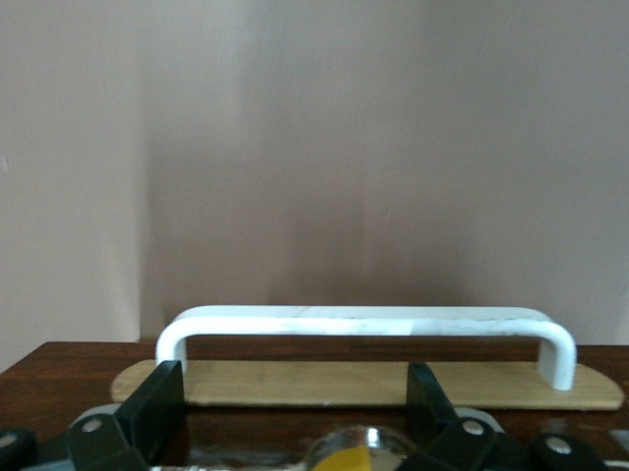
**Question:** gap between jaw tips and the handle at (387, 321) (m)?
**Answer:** 0.049 m

